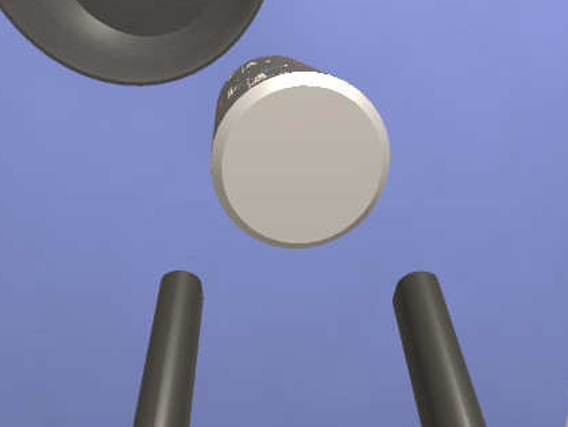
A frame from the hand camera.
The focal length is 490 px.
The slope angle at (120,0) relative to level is 0 deg.
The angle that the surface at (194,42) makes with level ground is 53 deg.
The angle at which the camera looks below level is 69 deg.
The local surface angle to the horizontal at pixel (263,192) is 0 deg.
